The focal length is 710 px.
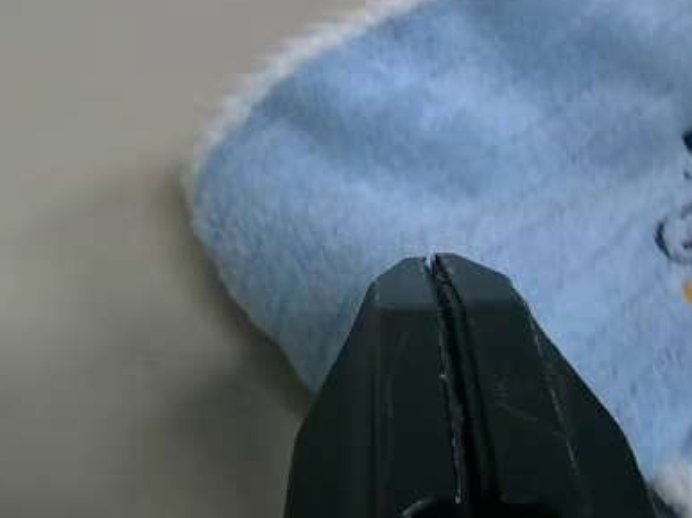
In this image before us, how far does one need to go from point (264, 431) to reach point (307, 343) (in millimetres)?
20

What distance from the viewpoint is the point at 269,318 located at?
140mm

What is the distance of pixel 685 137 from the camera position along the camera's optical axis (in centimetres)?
16.7

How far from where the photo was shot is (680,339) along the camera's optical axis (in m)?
0.137

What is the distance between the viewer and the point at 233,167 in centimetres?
14.3

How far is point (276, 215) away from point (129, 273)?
48mm

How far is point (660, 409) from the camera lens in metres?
0.127

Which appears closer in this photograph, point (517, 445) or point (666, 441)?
point (517, 445)

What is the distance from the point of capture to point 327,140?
0.141 meters

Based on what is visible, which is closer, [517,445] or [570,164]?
[517,445]

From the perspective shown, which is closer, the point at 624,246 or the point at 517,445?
the point at 517,445

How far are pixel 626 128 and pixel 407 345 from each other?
11.5cm

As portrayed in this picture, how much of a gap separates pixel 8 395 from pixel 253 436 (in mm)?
49

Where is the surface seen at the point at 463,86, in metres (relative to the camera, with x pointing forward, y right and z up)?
(0.151, 0.025, 0.037)

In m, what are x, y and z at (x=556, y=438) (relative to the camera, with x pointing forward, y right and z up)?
(0.063, 0.019, -0.016)

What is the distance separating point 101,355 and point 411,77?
0.087 meters

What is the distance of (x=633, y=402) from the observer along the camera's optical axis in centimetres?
12.7

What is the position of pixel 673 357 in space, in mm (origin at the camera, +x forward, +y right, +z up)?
(134, 63, -19)

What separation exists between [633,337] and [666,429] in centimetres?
1.8

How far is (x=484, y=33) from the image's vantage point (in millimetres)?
154

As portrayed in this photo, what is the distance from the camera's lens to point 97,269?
165 millimetres
